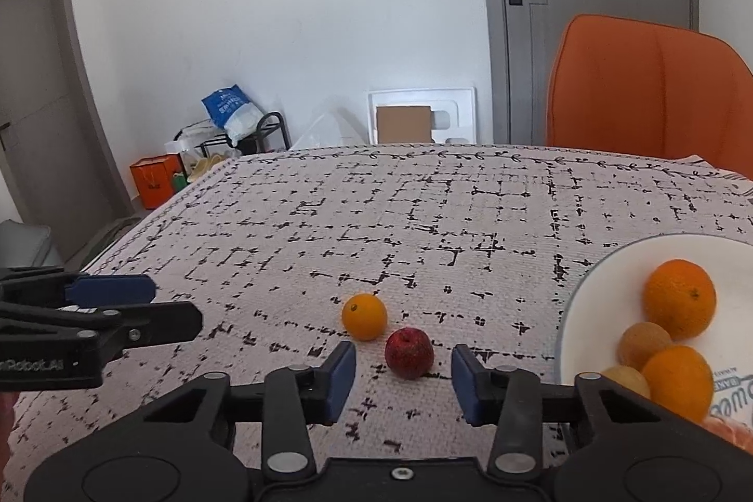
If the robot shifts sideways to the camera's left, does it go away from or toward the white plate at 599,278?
away from

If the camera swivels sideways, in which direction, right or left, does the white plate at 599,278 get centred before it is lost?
right

